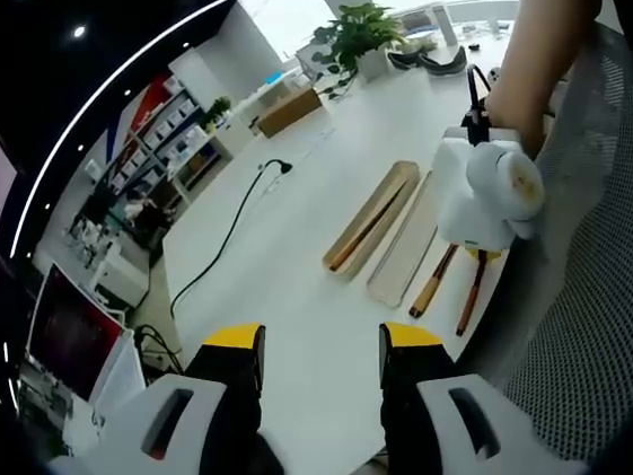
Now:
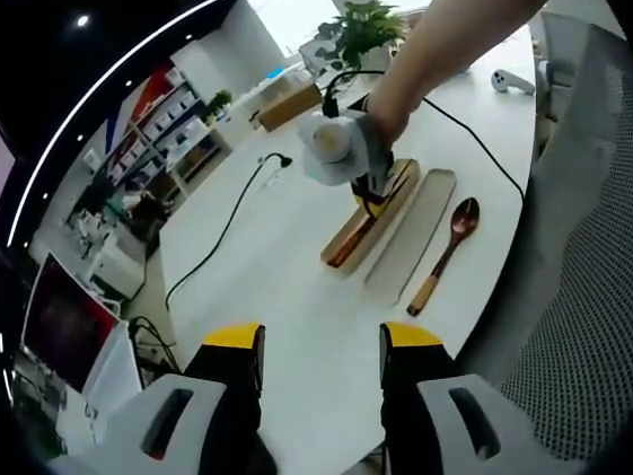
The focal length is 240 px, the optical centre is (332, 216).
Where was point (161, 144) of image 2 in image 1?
[162, 153]
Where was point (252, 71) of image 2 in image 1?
[250, 77]
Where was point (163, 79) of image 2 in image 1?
[161, 87]
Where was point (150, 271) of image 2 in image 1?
[154, 279]
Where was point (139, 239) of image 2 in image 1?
[142, 248]
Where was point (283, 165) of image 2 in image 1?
[284, 171]
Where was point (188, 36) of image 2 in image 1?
[186, 44]
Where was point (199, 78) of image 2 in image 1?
[197, 85]
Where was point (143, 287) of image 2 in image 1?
[148, 295]
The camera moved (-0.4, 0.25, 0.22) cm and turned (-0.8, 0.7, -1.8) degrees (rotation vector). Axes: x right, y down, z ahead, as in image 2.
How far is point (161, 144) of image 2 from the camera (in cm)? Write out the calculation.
Same point in image 1: (162, 153)
Lens distortion: too large to triangulate
Depth by eye ~ 422.9 cm
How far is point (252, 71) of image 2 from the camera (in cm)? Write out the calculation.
Same point in image 1: (250, 77)
Lens distortion: too large to triangulate
Depth by eye ~ 464.1 cm
